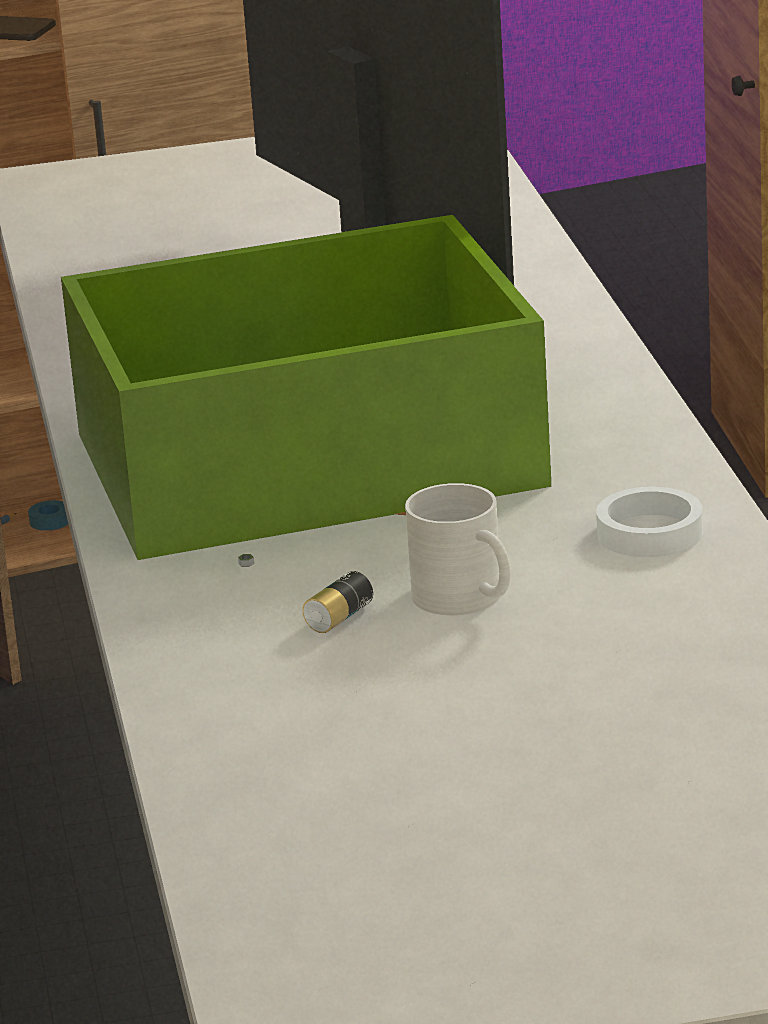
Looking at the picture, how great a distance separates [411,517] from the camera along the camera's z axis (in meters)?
2.82

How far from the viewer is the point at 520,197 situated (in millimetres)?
3764

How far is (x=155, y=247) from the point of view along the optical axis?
3695 millimetres

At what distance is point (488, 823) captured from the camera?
252.2 cm

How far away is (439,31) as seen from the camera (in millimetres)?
3232

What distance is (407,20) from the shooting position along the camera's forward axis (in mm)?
3283

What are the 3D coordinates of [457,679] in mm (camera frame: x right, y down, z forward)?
(62, 141, 2734)

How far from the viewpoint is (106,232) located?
3749 mm

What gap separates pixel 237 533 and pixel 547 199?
2834mm

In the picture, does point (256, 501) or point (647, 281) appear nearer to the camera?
point (256, 501)

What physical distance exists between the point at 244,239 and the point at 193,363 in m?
0.50

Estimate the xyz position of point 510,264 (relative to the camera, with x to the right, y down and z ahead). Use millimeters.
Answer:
(127, -248, 3247)

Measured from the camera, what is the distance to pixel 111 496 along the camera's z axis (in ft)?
10.10

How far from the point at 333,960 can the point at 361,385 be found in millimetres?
745

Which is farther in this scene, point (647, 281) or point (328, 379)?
point (647, 281)

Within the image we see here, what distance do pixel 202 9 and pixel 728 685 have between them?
6.072 ft
